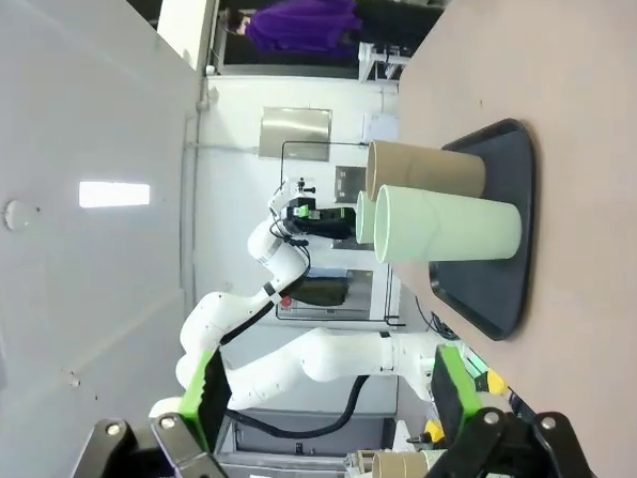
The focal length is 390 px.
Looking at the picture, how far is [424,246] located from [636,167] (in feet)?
0.735

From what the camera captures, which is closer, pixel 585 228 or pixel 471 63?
pixel 585 228

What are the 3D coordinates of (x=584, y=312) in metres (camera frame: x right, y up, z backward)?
(0.228, -0.062, -0.275)

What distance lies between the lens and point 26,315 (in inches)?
65.70

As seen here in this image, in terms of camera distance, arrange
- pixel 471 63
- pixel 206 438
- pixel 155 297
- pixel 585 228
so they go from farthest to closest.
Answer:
pixel 155 297
pixel 471 63
pixel 585 228
pixel 206 438

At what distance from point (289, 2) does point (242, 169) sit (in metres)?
2.522

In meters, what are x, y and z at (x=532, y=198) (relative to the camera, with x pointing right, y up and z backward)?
(0.223, 0.044, -0.361)

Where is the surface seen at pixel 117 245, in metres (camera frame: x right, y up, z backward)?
(-1.579, -0.042, -2.762)

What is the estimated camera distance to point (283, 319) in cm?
428.7

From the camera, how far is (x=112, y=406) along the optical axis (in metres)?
2.513

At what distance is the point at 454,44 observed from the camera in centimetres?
60.1

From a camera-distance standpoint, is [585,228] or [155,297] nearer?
[585,228]

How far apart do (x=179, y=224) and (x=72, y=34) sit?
8.284 ft

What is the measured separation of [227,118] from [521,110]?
175.64 inches

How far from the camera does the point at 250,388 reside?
0.895m

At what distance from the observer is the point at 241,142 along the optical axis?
4416 millimetres

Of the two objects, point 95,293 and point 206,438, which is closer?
point 206,438

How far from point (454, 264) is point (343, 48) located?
222.5cm

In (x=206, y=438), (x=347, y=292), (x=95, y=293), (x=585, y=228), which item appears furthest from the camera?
(x=347, y=292)

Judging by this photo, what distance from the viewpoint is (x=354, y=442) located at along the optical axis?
4.259m

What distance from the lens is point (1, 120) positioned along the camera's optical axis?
1.411 meters

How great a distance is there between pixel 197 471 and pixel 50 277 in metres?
2.434

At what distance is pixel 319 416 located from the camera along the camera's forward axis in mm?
4344
